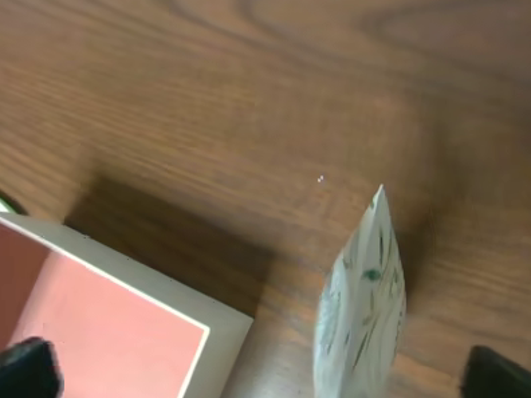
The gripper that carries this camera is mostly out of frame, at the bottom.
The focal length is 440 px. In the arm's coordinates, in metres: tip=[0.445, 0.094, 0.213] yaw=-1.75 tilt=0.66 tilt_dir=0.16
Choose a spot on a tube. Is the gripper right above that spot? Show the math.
Tube: pixel (361, 328)
Where the gripper would land: (334, 327)
Error right in the image ≈ 0.023 m
Error up in the image ≈ 0.009 m
Image right, in the arm's axes = (cos(yaw), sin(yaw)) = (cos(-1.75), sin(-1.75)) = (-0.178, -0.984)
Image up, in the arm's axes = (-sin(yaw), cos(yaw)) = (0.984, -0.178)
Move = error right × image right + error up × image up = 0.023 × (-0.178, -0.984) + 0.009 × (0.984, -0.178) = (0.005, -0.024) m
New position = tip + move = (0.445, 0.094) + (0.005, -0.024) = (0.450, 0.070) m
Distance to move = √(0.005² + (-0.024)²) = 0.025 m
Lined up (within 0.02 m)? 0.025 ≥ 0.02, so no
